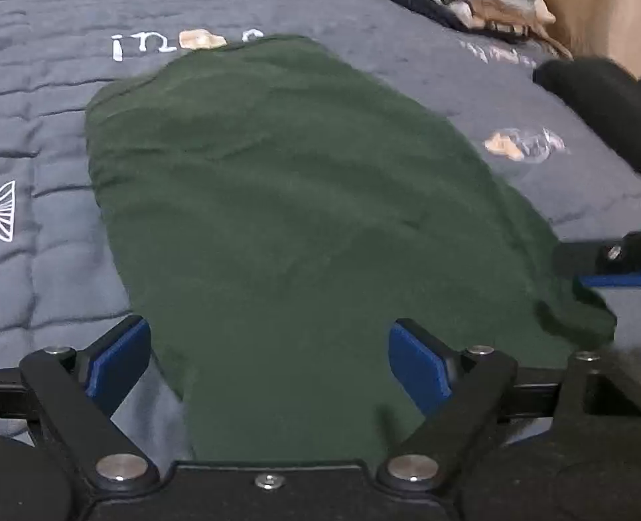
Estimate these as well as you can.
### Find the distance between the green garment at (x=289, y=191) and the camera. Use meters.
0.285 meters

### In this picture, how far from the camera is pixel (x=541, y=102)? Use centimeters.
62.1 centimeters

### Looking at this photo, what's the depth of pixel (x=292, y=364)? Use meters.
0.217 meters

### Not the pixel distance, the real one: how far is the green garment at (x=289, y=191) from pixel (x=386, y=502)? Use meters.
0.239 meters

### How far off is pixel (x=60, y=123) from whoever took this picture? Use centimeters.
32.7 centimeters

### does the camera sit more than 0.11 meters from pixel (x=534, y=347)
yes

